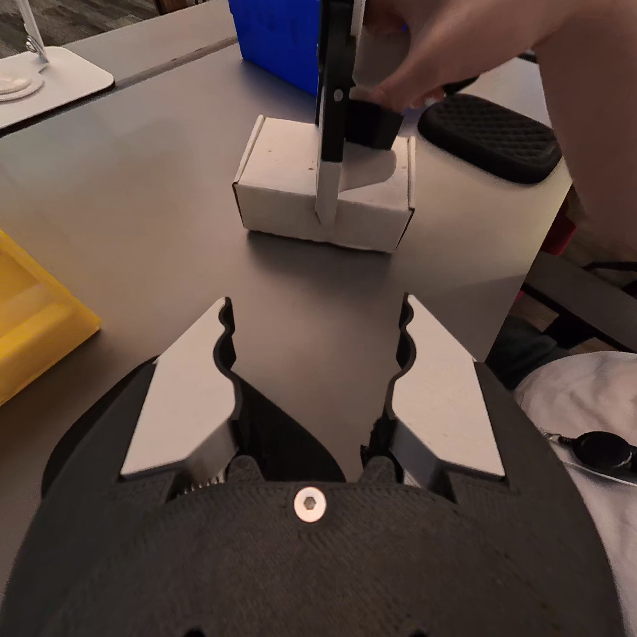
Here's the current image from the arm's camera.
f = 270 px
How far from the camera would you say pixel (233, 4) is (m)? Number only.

0.380

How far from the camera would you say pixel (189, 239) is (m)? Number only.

0.268

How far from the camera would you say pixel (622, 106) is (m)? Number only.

0.160

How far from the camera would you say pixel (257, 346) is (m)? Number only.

0.221

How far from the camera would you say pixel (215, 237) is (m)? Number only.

0.271

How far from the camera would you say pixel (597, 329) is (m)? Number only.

0.382

